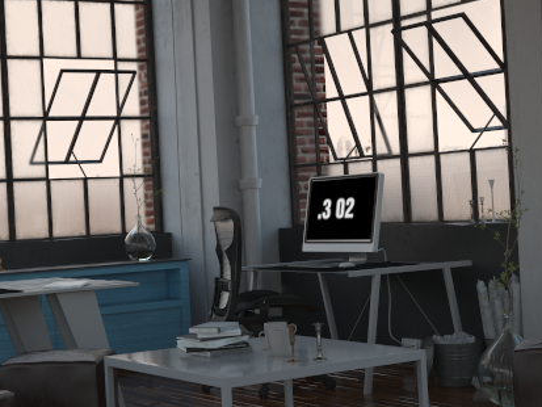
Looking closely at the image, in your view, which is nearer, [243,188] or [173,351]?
[173,351]

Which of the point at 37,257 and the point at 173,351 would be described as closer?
the point at 173,351

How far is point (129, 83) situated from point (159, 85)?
1.28 ft

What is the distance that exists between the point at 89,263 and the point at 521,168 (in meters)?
3.30

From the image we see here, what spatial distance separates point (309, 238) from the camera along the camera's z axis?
7458 millimetres

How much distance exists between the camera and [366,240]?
274 inches

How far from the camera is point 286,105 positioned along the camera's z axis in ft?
28.7

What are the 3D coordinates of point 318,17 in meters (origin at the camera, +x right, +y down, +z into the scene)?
(0.34, -1.34, 8.43)

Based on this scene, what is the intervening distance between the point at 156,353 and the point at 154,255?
377cm

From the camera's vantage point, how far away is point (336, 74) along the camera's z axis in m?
8.20

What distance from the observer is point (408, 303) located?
7544 millimetres

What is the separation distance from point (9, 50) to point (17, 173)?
905 millimetres

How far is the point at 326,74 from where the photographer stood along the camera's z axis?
8.28m

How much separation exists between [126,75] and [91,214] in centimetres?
108

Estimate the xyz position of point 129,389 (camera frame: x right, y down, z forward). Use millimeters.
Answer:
(-863, 1128, 7038)

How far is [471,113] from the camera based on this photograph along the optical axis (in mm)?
7544

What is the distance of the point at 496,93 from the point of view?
7.24 m

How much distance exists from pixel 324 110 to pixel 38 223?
2.25 metres

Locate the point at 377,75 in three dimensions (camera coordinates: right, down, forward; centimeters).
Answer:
(71, -87, 794)

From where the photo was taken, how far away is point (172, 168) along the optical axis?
8902 mm
